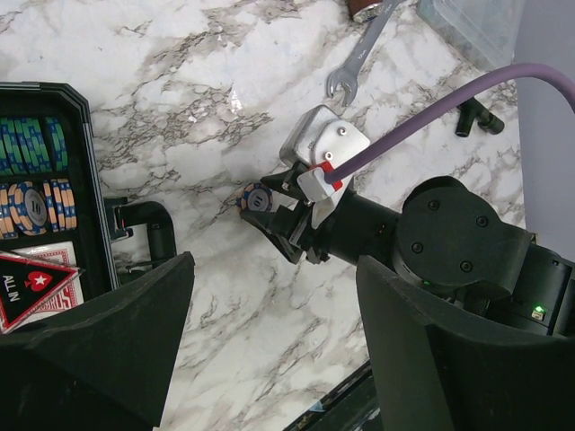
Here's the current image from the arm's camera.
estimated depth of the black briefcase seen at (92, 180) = 25.9 centimeters
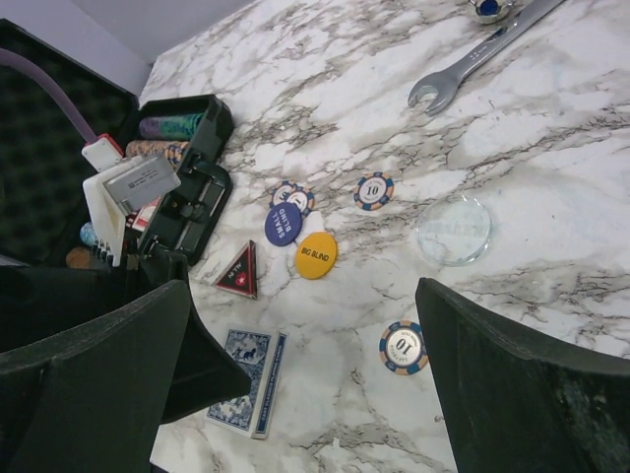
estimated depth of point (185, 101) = 56.4 centimeters
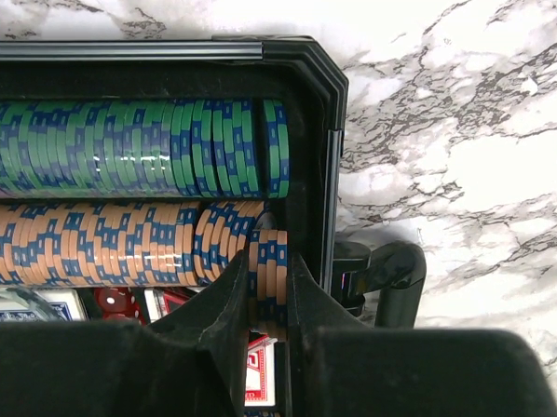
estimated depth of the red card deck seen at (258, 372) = 21.0 centimeters
